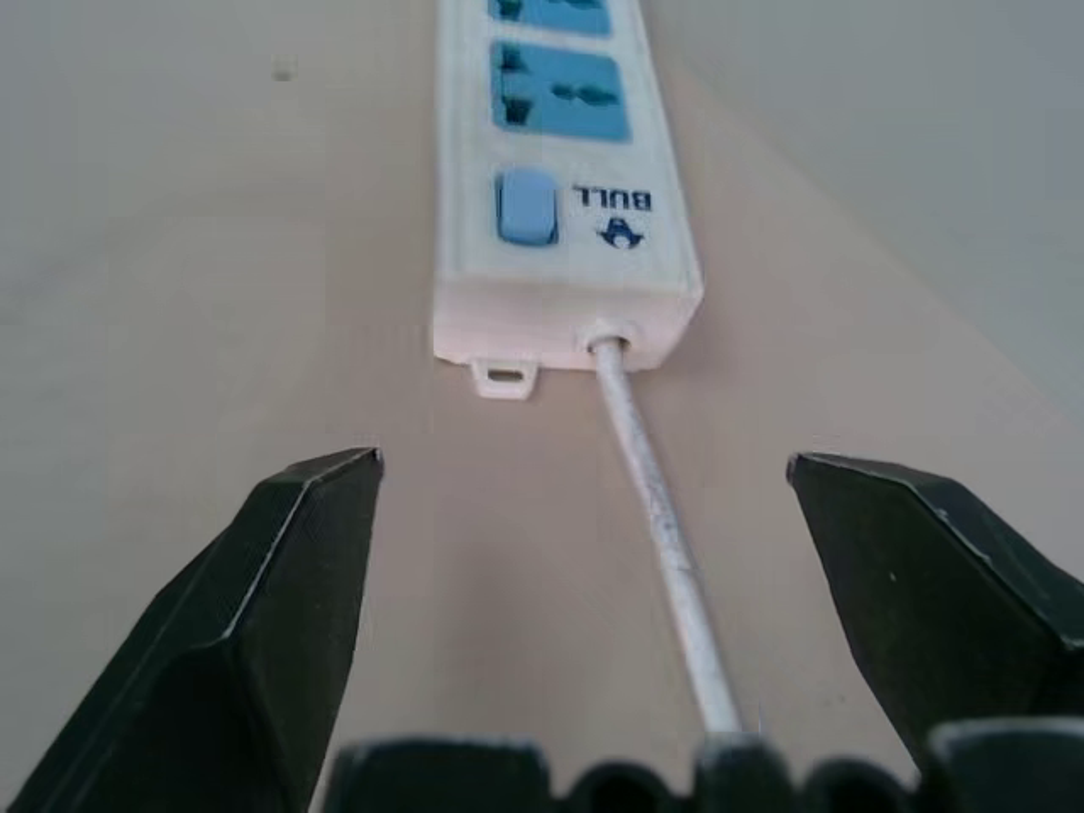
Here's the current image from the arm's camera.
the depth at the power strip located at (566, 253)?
15.1 cm
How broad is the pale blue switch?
1.4 cm
